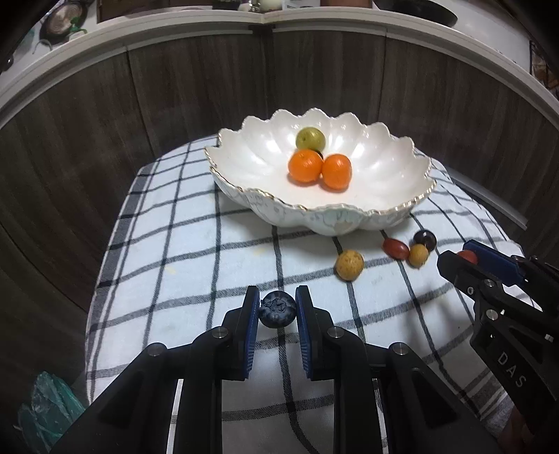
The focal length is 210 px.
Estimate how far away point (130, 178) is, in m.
0.40
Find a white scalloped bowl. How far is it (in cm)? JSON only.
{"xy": [249, 161], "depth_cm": 30.1}
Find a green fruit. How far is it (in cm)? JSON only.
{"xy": [309, 137], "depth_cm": 29.8}
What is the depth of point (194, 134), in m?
0.49
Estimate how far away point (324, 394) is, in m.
0.12
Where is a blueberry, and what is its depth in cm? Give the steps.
Location: (278, 308)
Opposite edges: (277, 290), (277, 328)
Span in the image = 328 − 290 = 38 px
Physical span ≈ 2.2 cm
Depth = focal length × physical span / span in the image = 210 × 2.2 / 38 = 12.2 cm
